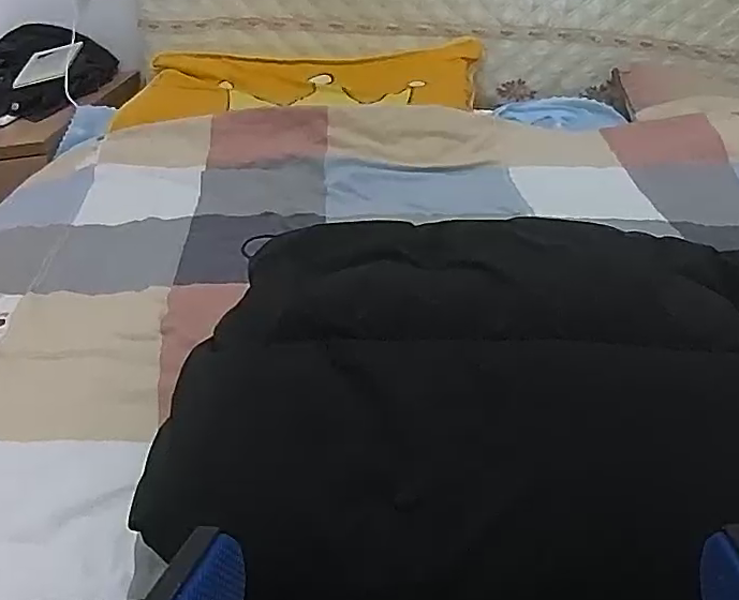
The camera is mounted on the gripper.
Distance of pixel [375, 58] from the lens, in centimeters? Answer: Approx. 115.2 cm
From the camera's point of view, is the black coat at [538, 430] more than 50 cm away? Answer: No
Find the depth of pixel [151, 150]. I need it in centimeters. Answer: Approx. 96.7 cm
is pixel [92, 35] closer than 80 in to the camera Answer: Yes
